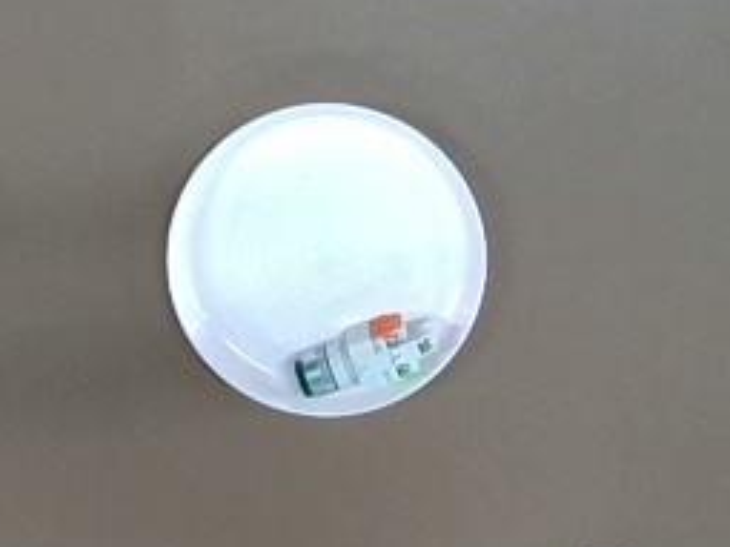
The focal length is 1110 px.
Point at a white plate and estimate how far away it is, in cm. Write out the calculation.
Location: (327, 216)
Opposite edges: (185, 189), (469, 331)
Apparent size = √((469 − 185)² + (331 − 189)²) = 318 px
Real size ≈ 18.5 cm
Distance = focal length × real size ÷ apparent size = 1110 × 18.5 ÷ 318 = 64.6 cm
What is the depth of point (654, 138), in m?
0.644
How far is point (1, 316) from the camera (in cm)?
66.9
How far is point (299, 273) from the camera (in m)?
0.656
